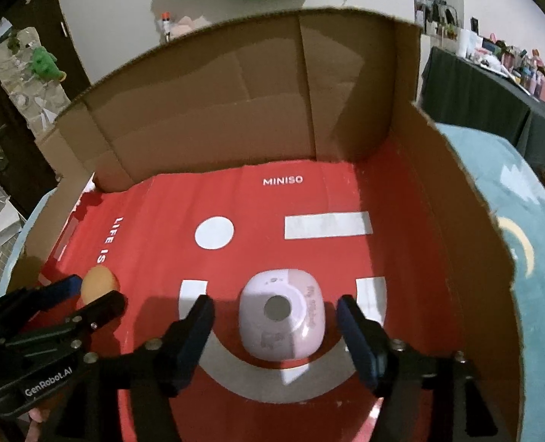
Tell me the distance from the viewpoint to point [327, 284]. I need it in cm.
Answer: Estimated at 14.0 cm.
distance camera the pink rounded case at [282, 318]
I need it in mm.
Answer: The depth is 104 mm.
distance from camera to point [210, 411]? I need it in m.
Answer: Point [210, 411] sits about 0.098 m away.
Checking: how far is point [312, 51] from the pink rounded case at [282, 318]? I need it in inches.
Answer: ~6.8 in
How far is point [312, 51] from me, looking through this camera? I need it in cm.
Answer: 13.3 cm or so.
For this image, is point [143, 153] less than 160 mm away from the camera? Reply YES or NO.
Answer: NO.
